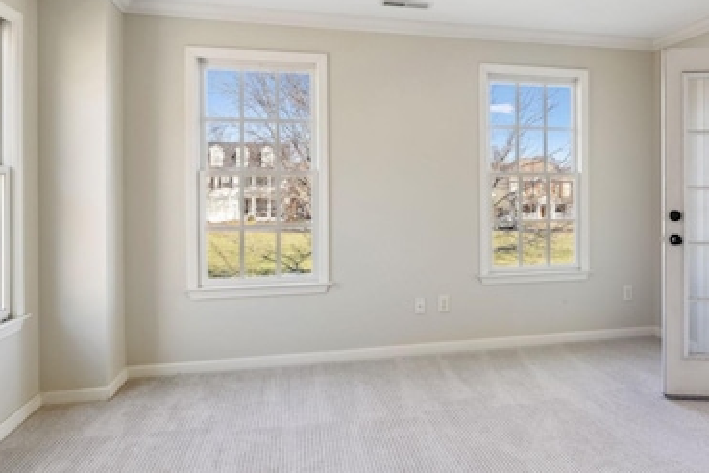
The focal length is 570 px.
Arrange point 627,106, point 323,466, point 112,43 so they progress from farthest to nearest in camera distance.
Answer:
point 627,106 > point 112,43 > point 323,466

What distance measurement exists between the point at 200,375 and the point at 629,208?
3.47m

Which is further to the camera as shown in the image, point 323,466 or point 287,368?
point 287,368

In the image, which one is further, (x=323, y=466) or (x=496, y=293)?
(x=496, y=293)

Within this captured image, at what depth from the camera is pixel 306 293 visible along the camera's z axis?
13.9 ft

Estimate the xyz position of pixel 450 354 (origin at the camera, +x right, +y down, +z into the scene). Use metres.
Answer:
(0.74, 0.87, 4.31)

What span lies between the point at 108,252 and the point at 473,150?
252 centimetres

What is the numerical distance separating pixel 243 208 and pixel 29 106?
1358 mm

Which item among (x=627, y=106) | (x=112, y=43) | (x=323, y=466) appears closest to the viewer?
(x=323, y=466)

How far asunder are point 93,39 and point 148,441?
2263 millimetres

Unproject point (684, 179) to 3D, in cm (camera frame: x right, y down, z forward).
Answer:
(201, -34, 319)

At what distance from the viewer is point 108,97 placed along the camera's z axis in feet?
12.0

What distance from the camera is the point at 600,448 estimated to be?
107 inches

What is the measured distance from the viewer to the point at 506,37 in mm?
4189

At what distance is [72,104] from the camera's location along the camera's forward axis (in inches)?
142

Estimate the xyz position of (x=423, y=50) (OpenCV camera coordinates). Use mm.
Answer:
(524, -1392, 4161)

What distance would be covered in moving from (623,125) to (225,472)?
3.74 meters

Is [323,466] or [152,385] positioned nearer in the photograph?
[323,466]

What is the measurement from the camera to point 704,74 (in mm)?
3083

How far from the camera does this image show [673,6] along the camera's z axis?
3.47 meters

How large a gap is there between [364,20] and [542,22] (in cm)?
132

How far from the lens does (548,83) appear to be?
4366mm

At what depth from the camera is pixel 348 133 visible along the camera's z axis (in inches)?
163
